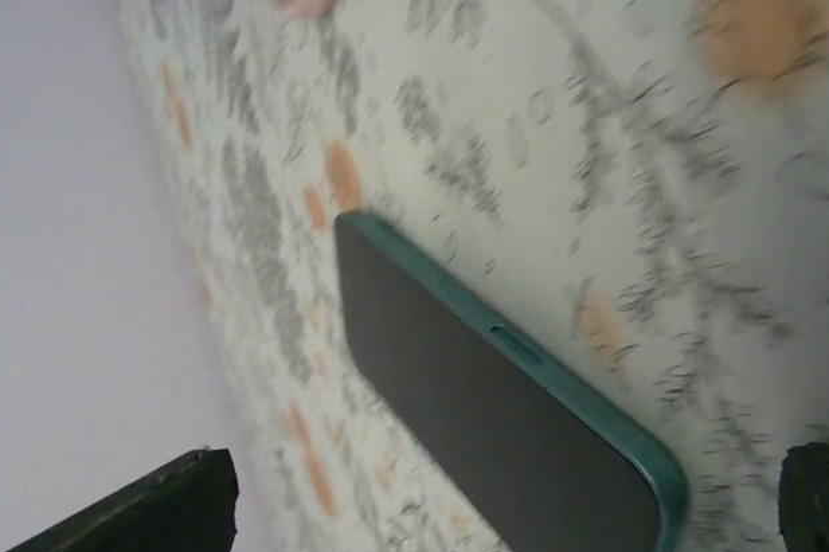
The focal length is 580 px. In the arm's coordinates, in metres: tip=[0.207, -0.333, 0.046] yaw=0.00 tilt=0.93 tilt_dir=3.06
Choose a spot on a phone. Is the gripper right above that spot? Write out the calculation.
Phone: pixel (566, 476)
Going straight down, the gripper lands at: (664, 393)
Error right in the picture ≈ -0.020 m
Error up in the picture ≈ -0.031 m
Picture right, in the arm's axes = (cos(yaw), sin(yaw)) = (cos(0.00), sin(0.00)) = (1.000, 0.000)
Picture up, in the arm's axes = (-sin(yaw), cos(yaw)) = (0.000, 1.000)
Move = error right * picture right + error up * picture up = -0.020 * (1.000, 0.000) + (-0.031) * (0.000, 1.000) = (-0.020, -0.031) m
Target = tip + move = (0.207, -0.333) + (-0.020, -0.031) = (0.187, -0.364) m
Length of the move = sqrt((-0.020)^2 + (-0.031)^2) = 0.037 m
Lined up (within 0.02 m)? 0.037 >= 0.02, so no
